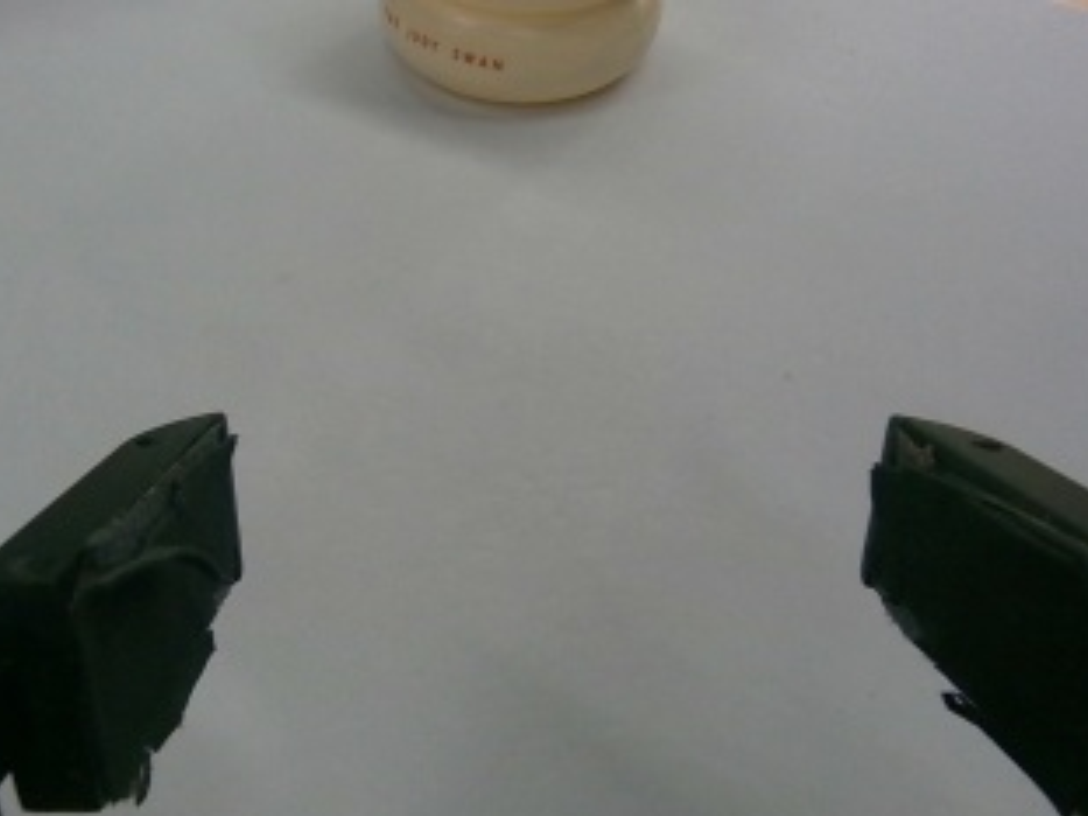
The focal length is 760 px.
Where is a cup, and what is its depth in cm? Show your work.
Position in the image: (523, 50)
Opposite edges: (393, 52), (645, 52)
Span in pixels = 645 - 393 = 252 px
Physical span ≈ 8.8 cm
Depth = focal length · physical span / span in pixels = 760 · 8.8 / 252 = 26.5 cm
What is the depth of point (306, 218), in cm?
23.6
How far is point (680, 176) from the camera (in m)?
0.250
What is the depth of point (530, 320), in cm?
21.5
